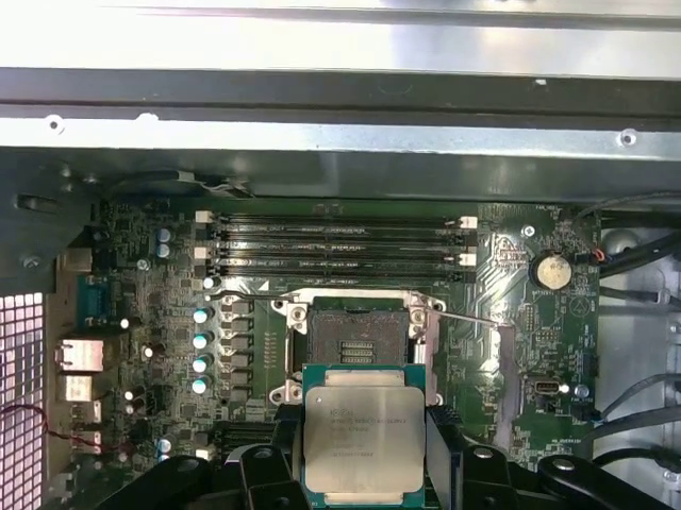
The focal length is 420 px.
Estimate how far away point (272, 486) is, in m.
0.09
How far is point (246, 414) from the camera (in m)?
0.25
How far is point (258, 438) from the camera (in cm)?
24.9
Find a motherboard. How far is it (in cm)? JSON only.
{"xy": [218, 294], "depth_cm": 25.2}
